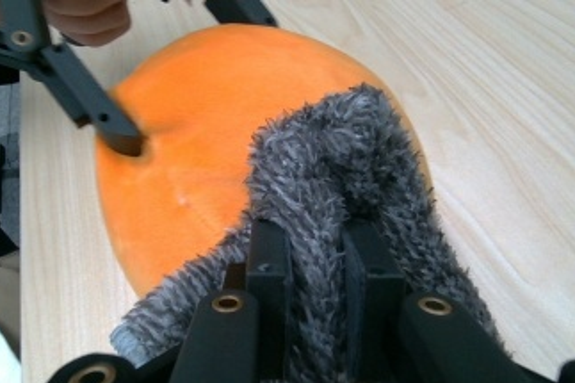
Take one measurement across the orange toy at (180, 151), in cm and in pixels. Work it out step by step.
Real span ≈ 9.5 cm
Edge pixels: (105, 220), (307, 37)
Apparent span = sqrt((307 - 105)^2 + (220 - 37)^2) = 273 px
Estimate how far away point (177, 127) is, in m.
0.123
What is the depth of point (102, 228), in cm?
22.2
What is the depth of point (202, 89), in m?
0.125
